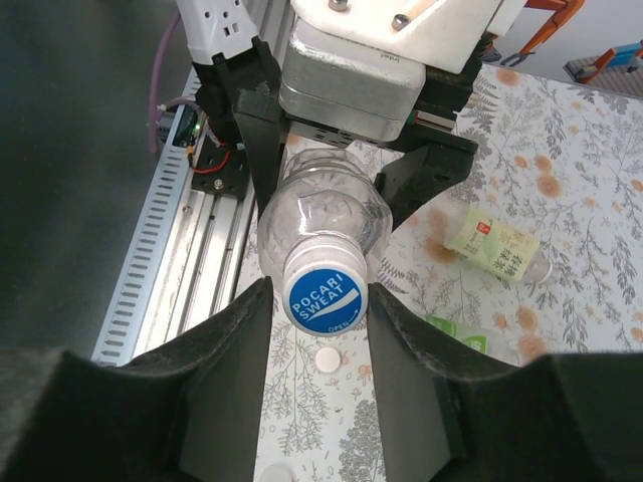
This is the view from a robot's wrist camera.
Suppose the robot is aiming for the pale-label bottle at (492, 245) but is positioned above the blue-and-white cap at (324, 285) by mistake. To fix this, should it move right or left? Right.
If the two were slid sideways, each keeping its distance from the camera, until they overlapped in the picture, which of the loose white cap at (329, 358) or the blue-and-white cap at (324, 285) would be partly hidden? The loose white cap.
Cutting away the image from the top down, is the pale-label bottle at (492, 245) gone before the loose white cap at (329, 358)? Yes.
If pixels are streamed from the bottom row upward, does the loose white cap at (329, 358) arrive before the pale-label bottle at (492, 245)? Yes.
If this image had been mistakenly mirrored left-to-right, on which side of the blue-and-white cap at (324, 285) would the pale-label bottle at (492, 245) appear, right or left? Left.
